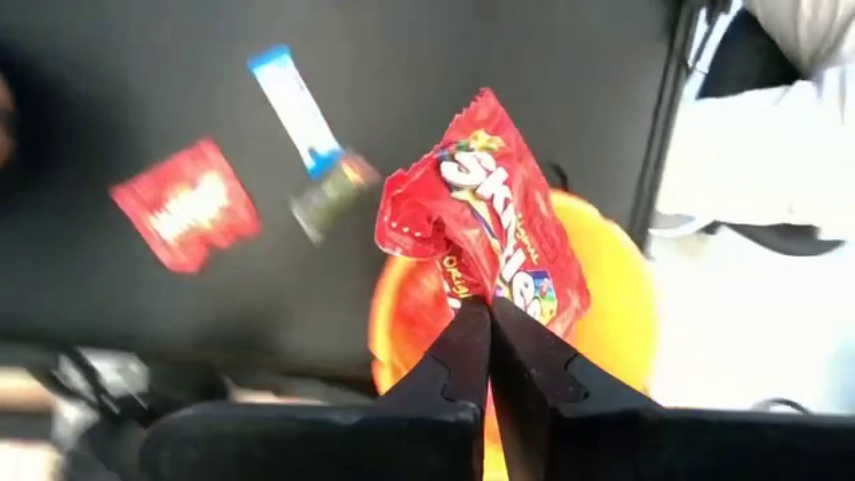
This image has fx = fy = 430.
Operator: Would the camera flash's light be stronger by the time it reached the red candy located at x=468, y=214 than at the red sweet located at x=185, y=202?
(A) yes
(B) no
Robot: A
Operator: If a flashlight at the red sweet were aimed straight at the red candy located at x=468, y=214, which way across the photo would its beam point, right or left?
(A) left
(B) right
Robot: B
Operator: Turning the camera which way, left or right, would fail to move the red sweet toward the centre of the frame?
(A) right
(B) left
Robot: A
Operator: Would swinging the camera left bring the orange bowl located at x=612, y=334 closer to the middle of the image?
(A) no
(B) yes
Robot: A
